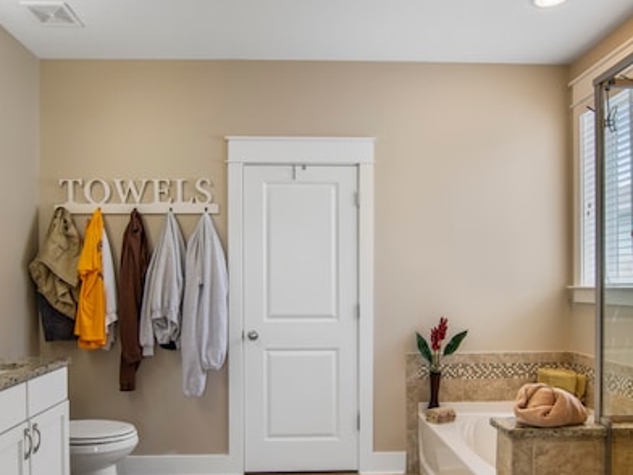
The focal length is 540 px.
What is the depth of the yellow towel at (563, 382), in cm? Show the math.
Endpoints: (537, 369), (587, 390)
Physical span ≈ 31.9 cm
Span in pixels = sqrt((587 - 537)^2 + (390 - 369)^2) = 54 px
Depth = focal length * physical span / span in pixels = 540 * 31.9 / 54 = 319.0 cm
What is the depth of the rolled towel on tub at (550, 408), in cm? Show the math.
Endpoints: (513, 410), (587, 410)
Physical span ≈ 24.8 cm
Span in pixels = 587 - 513 = 74 px
Depth = focal length * physical span / span in pixels = 540 * 24.8 / 74 = 181.0 cm
